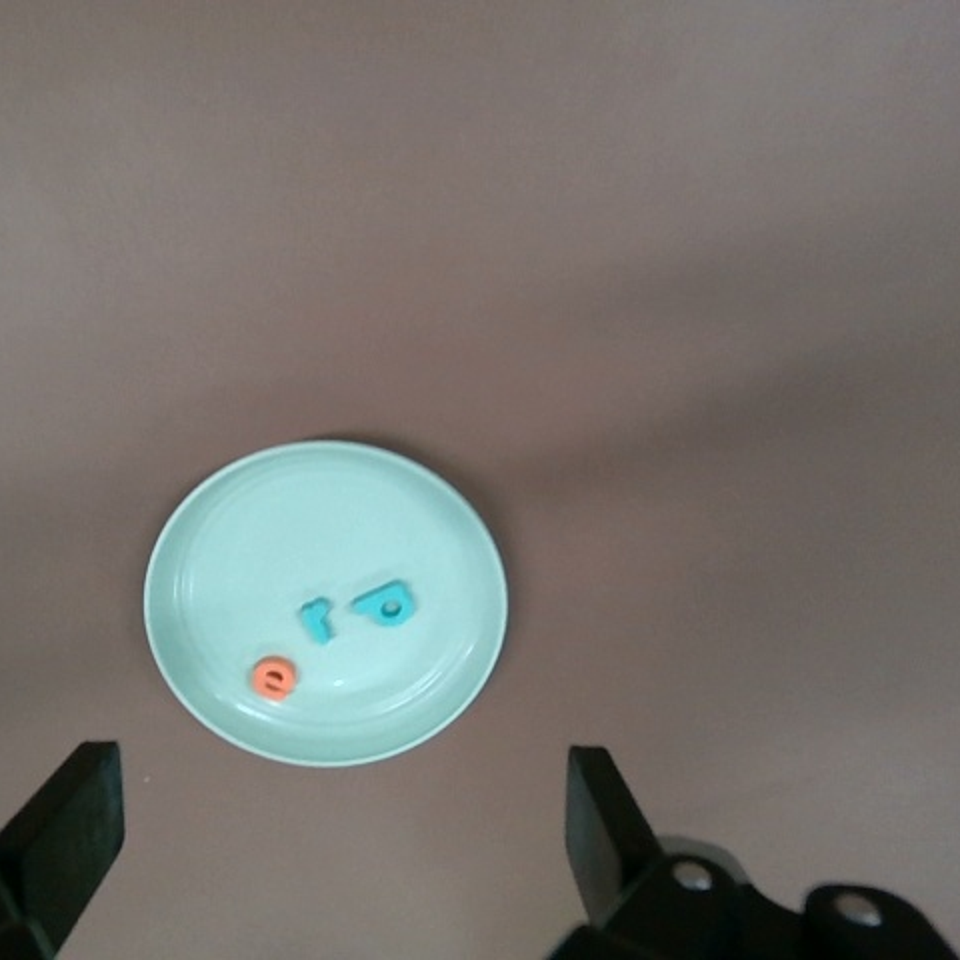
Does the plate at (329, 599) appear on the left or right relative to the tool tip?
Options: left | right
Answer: left
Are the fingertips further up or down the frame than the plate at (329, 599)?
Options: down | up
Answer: down
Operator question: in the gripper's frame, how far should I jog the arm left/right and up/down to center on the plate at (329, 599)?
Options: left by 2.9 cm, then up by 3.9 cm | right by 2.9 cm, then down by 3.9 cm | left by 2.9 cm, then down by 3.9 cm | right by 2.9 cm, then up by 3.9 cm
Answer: left by 2.9 cm, then down by 3.9 cm
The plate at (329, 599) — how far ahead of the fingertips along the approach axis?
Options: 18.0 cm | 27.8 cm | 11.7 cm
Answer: 27.8 cm
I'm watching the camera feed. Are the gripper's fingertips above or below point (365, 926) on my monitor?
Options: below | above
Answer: above
